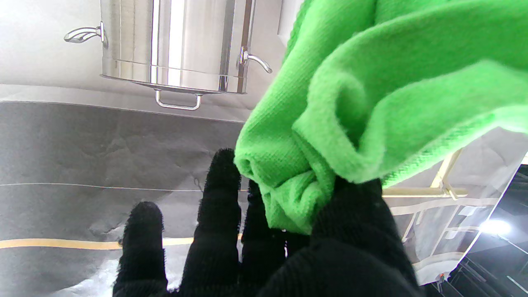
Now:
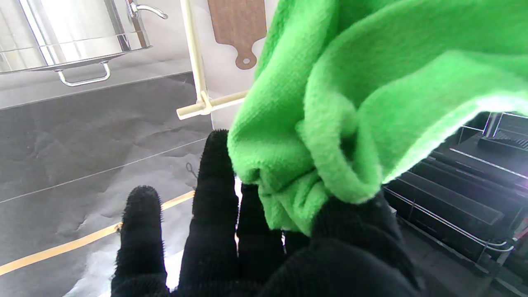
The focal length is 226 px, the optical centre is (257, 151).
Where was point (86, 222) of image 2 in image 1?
[117, 230]
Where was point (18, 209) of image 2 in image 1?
[68, 196]
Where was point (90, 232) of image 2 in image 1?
[115, 240]
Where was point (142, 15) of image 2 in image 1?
[249, 64]
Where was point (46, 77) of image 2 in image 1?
[145, 92]
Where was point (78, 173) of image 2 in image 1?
[131, 183]
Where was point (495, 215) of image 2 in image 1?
out of view
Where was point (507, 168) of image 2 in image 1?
out of view
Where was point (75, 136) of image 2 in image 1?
[144, 150]
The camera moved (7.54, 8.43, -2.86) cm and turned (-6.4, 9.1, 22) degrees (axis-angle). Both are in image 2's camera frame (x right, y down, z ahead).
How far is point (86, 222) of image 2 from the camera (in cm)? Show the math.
Match in image 1: (117, 230)
Lens distortion: small
Without the rotation = (117, 230) rotated by (6.4, -9.1, -22) degrees = (110, 265)
Disparity in y = 265 - 222 = 43 px
Pixels from centre = 265 - 151 = 114 px
Depth = (focal length * move down - pixels from centre * move ahead) / disparity = (226 * 8.43 - 114 * (-2.86)) / 43 = (1905.18 - (-326.04)) / 43 = 2231.22 / 43 = 51.9 cm
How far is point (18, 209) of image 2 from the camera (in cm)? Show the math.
Match in image 1: (68, 196)
Lens distortion: too large to triangulate
Estimated depth ~ 45.2 cm
